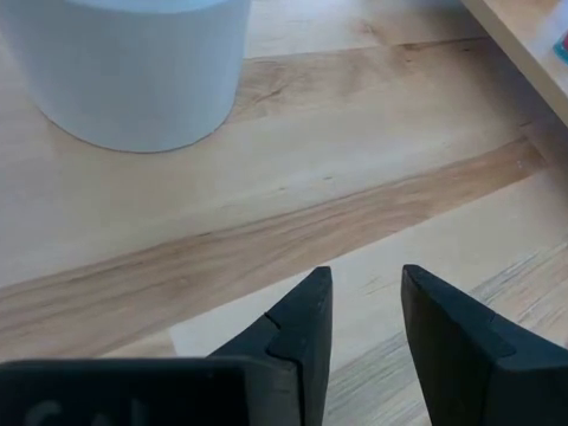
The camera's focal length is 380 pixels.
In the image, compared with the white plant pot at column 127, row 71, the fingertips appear lower.
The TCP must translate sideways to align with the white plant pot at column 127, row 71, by 8.1 cm to the left.
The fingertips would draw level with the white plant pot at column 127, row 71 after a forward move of 4.4 cm.
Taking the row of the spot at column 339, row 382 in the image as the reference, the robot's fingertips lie above it.
